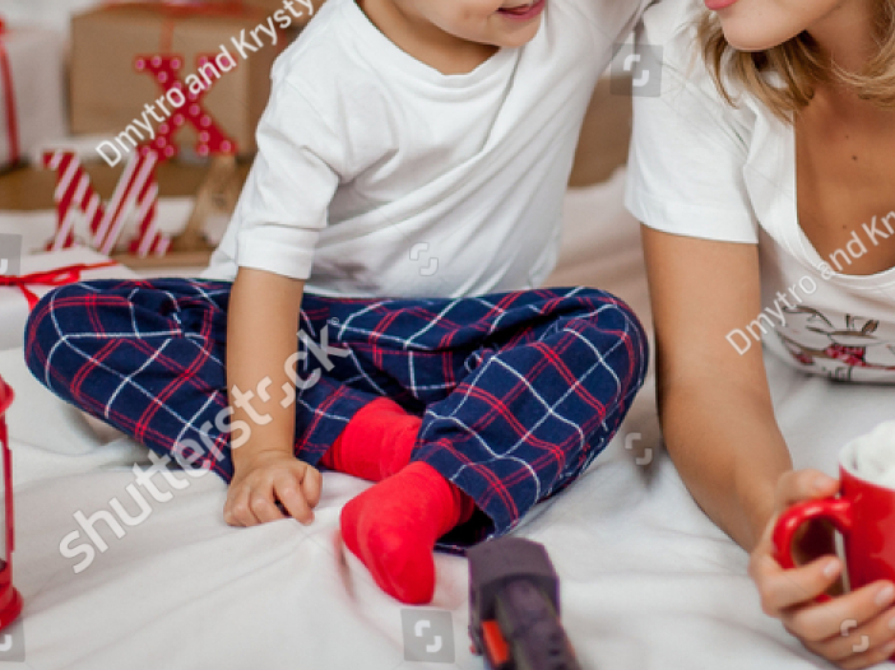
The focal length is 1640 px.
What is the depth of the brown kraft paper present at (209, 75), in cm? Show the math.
Edges: (69, 39), (289, 38)
Physical span: about 27.4 cm
Span in pixels = sqrt((289 - 69)^2 + (39 - 38)^2) = 220 px
Depth = focal length * physical span / span in pixels = 1640 * 27.4 / 220 = 204.3 cm
